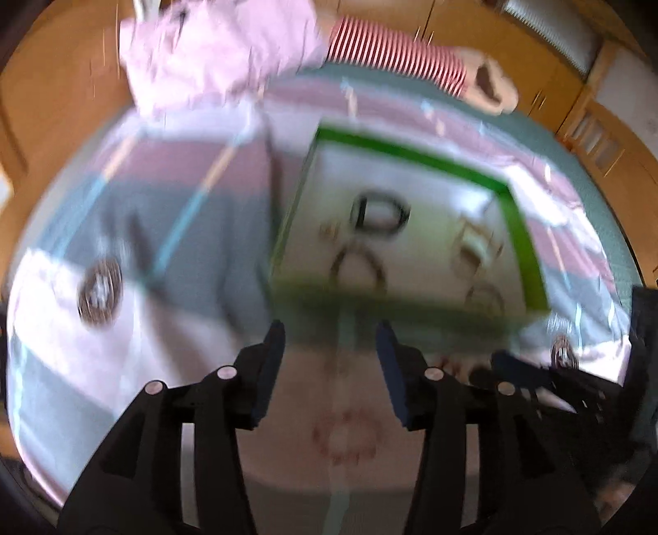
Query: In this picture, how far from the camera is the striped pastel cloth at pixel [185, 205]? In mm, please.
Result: ~272 mm
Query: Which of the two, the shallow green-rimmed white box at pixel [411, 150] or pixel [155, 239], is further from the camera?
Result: the shallow green-rimmed white box at pixel [411, 150]
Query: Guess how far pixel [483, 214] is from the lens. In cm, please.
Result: ~33.9 cm
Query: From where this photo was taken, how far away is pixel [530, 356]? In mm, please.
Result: ~229 mm
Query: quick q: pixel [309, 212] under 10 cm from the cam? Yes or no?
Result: no
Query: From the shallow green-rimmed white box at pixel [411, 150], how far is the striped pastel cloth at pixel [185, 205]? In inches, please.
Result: ~11.4 in
